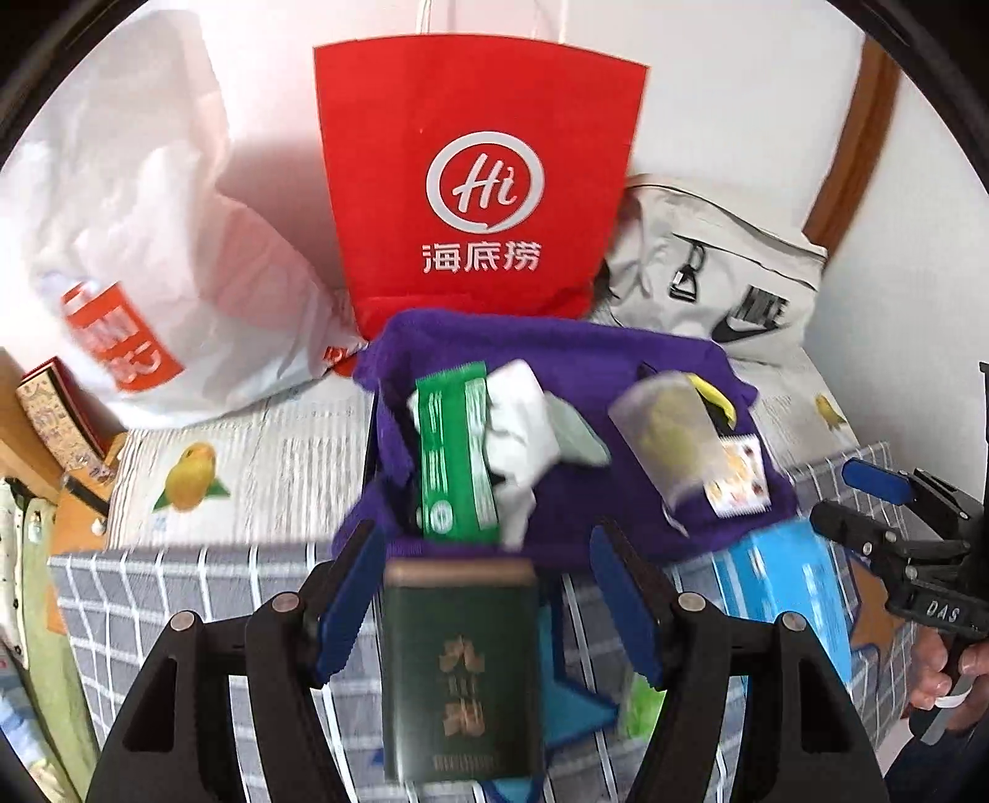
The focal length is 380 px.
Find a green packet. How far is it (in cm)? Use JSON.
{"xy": [458, 500], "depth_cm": 23.9}
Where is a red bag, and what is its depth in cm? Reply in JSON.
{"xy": [475, 157], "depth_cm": 21.3}
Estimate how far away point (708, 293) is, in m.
0.319
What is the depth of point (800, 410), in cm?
36.1
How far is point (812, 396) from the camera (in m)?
0.382
